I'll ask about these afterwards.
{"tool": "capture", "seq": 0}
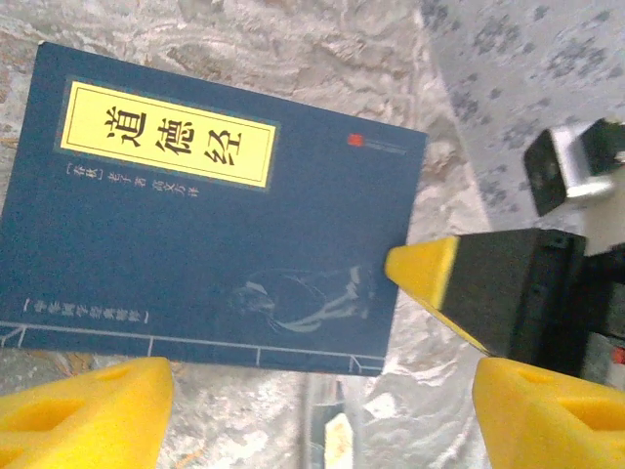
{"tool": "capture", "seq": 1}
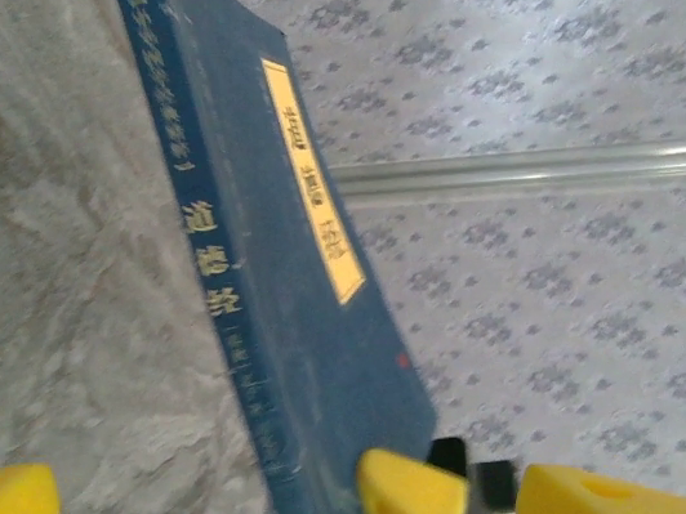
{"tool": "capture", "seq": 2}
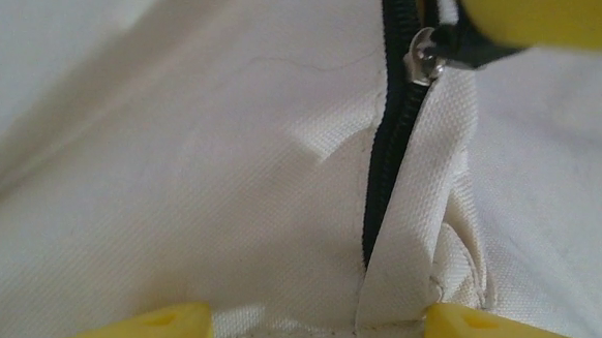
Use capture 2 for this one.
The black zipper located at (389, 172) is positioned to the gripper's right.
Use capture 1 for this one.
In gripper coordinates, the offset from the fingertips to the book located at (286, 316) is 0 millimeters to the right, 8 millimeters up and 56 millimeters forward.
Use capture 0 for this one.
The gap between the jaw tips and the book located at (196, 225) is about 110 millimeters.
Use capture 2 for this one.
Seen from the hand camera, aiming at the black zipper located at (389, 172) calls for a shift up.
